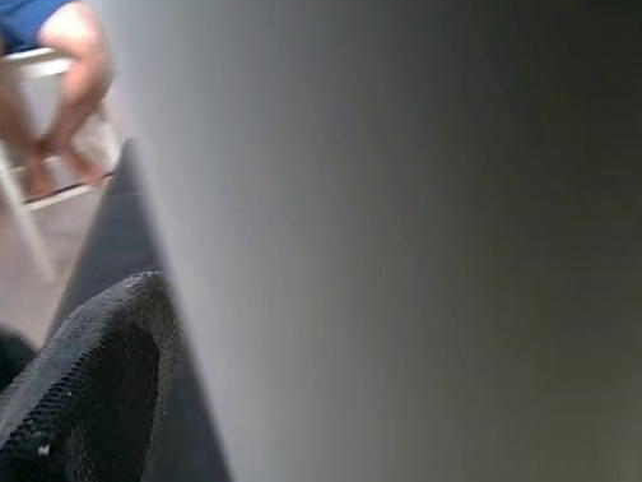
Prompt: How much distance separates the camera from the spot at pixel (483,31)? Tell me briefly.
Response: The estimated depth of the spot at pixel (483,31) from the camera is 1.6 inches.

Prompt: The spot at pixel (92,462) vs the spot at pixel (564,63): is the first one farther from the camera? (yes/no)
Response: yes

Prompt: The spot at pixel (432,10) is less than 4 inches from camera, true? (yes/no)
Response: yes

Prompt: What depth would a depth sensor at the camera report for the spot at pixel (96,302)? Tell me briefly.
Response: The depth of the spot at pixel (96,302) is 3.1 inches.

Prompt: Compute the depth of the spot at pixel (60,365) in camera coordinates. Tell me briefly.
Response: In camera coordinates, the spot at pixel (60,365) has a depth of 2.5 inches.

